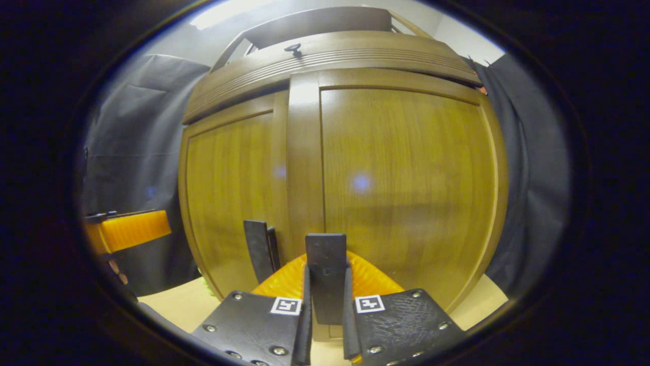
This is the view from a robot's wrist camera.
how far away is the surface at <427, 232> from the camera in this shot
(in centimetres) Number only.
13.5
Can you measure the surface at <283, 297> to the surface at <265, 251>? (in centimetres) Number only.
8.9
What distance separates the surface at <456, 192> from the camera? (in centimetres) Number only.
12.9
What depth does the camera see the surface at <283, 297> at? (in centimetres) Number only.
6.3
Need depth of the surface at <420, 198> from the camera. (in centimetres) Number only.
13.6
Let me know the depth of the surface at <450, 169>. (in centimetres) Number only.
13.0
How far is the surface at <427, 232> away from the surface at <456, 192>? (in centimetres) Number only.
5.6
